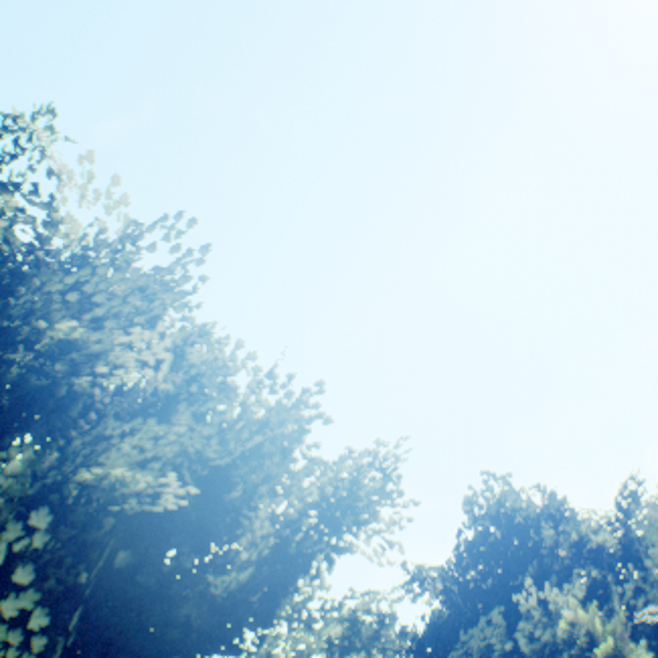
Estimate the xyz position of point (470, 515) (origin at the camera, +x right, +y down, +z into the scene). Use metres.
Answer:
(11.76, 14.47, 52.33)

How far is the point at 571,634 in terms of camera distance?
37120mm

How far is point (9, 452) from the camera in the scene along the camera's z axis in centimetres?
2405

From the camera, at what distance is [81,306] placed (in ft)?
85.3

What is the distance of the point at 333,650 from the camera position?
31.7m

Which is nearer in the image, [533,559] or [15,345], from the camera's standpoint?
[15,345]

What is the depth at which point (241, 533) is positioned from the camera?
3173 centimetres

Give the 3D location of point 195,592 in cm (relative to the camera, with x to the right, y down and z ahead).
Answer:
(-474, 997, 2810)

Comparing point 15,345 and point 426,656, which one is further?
point 426,656

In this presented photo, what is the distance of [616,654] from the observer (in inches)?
1280

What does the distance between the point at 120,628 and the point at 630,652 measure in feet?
82.9

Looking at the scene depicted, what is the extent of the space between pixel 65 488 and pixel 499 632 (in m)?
29.6

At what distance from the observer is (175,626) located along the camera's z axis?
28.9m

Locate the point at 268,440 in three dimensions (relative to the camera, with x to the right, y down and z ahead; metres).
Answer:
(-2.56, 5.23, 34.07)

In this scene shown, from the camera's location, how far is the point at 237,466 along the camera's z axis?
30885 mm

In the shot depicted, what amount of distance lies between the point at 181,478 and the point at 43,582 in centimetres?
578

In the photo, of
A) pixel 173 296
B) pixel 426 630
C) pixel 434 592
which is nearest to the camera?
pixel 173 296

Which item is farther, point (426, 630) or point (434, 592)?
point (426, 630)

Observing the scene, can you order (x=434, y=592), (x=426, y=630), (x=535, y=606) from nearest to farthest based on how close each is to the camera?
(x=535, y=606) → (x=434, y=592) → (x=426, y=630)

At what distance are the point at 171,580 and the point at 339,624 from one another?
305 inches

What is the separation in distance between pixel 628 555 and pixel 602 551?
322cm

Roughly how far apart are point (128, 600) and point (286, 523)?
6994mm

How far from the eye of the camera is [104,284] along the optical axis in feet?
72.0
